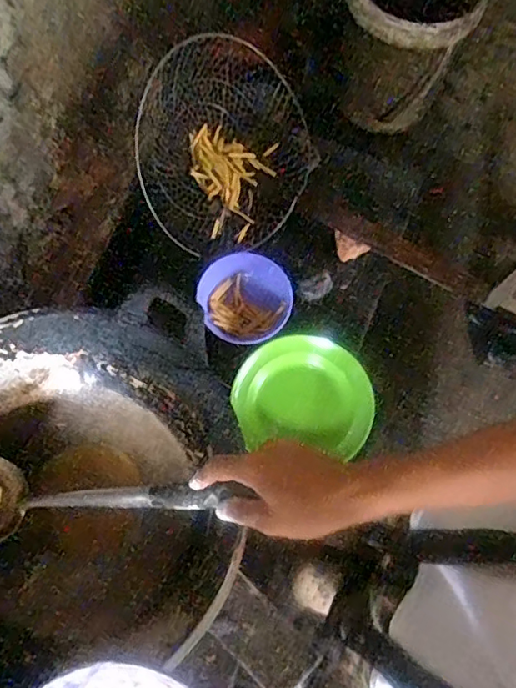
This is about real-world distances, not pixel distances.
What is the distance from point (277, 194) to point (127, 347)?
0.473m

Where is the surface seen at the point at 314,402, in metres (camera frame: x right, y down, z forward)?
(0.092, 0.096, 0.939)

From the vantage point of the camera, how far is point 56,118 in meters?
1.183

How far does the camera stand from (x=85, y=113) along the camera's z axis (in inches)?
50.68

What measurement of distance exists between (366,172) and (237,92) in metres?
0.273

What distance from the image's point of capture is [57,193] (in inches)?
49.99

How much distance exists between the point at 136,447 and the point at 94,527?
0.374 feet

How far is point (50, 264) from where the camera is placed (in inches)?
49.42

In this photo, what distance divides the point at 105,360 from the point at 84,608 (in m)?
0.303

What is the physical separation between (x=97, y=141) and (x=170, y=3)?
436 millimetres

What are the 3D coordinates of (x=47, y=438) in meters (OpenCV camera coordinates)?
(-0.278, 0.125, 0.758)

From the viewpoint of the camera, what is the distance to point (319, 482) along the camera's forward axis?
0.427 metres

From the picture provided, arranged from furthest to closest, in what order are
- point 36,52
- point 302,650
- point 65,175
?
point 65,175 > point 36,52 > point 302,650

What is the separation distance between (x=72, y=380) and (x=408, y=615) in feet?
1.599

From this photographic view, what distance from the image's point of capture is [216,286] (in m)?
1.002

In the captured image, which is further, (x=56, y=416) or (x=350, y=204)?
(x=350, y=204)

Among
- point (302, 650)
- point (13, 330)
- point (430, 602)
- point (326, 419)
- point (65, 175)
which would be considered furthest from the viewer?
point (65, 175)

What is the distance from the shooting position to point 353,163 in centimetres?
108.8

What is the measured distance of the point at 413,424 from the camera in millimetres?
1491

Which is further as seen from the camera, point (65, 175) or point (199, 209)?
point (65, 175)

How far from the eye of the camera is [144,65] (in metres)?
1.475

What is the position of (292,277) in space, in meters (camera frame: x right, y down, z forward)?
(0.057, -0.110, 0.983)

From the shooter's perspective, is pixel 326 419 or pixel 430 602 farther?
pixel 326 419
